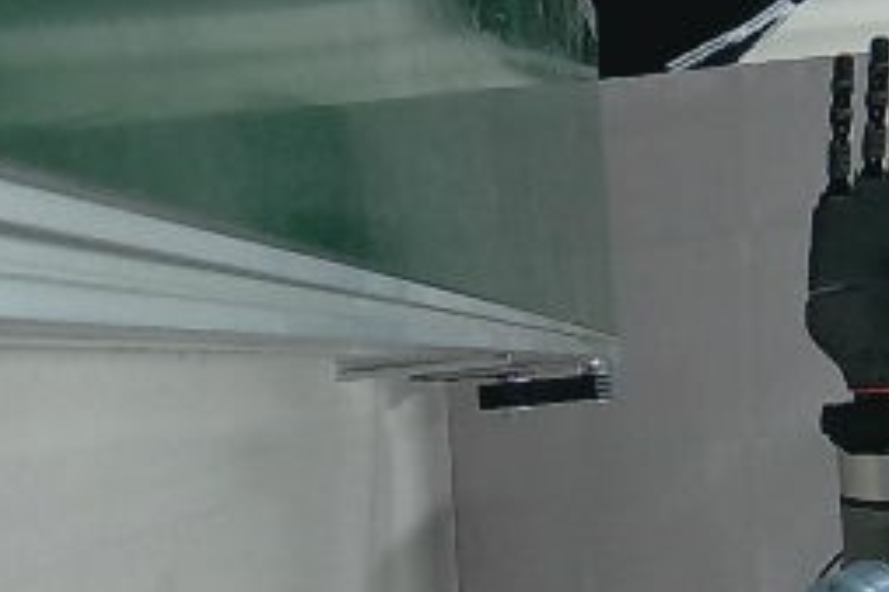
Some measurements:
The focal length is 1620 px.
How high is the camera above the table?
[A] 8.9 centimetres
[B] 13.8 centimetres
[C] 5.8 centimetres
A
